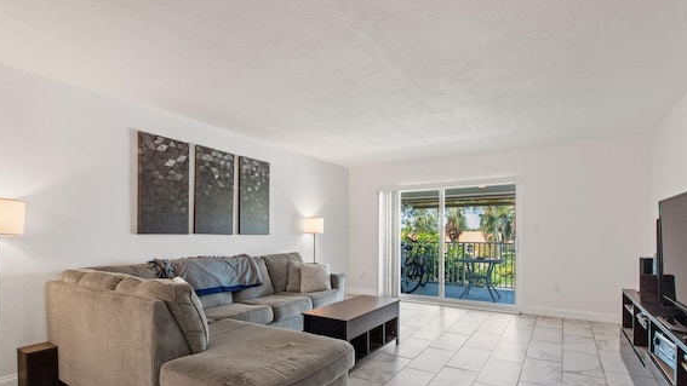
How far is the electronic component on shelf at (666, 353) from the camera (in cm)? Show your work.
Edge pixels: (655, 331), (675, 369)
Real size ≈ 26.8 cm
Size in the image = sqrt((675 - 655)^2 + (369 - 331)^2) = 43 px
Focal length ≈ 350 px
Distance = focal length * real size / size in the image = 350 * 26.8 / 43 = 218.1 cm
